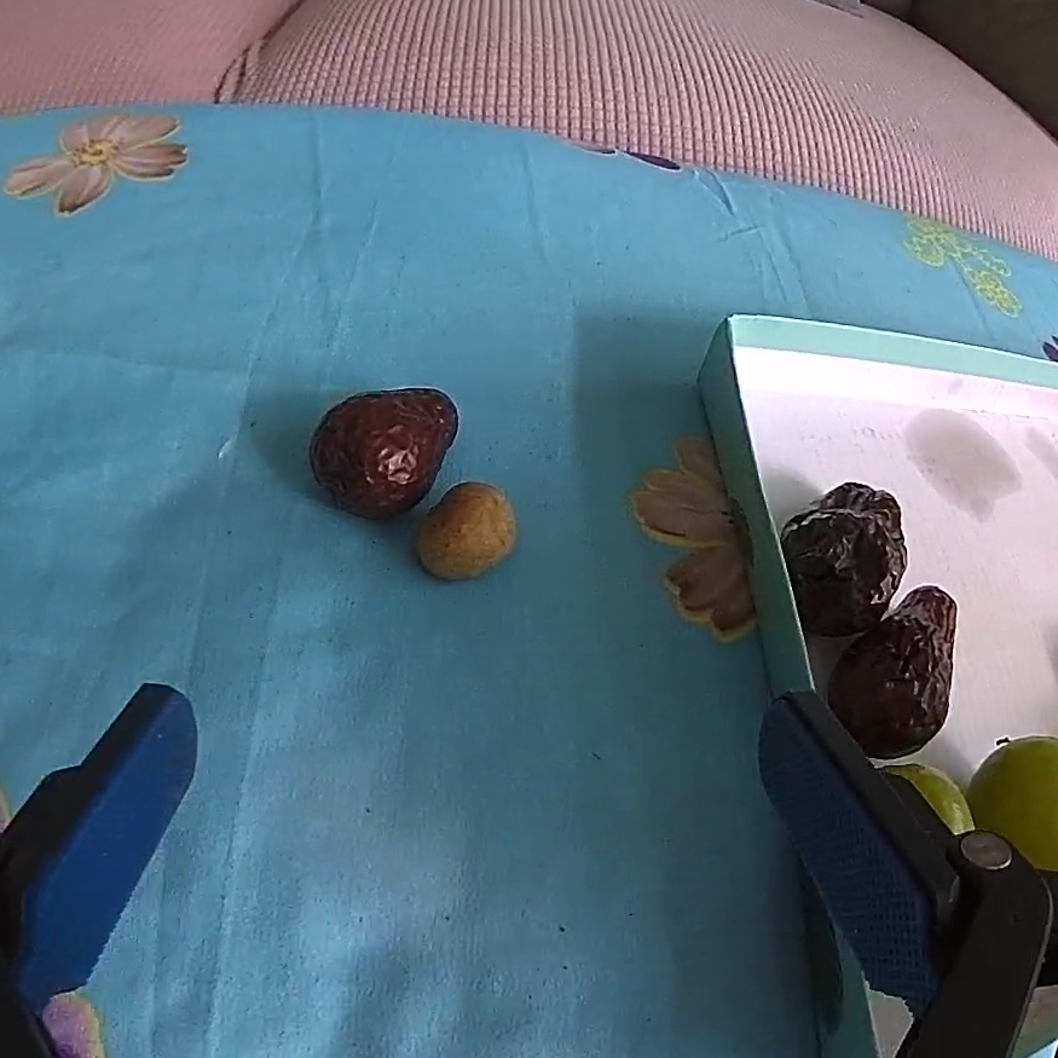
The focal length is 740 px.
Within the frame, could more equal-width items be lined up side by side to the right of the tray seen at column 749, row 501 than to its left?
no
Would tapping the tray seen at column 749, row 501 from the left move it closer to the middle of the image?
no
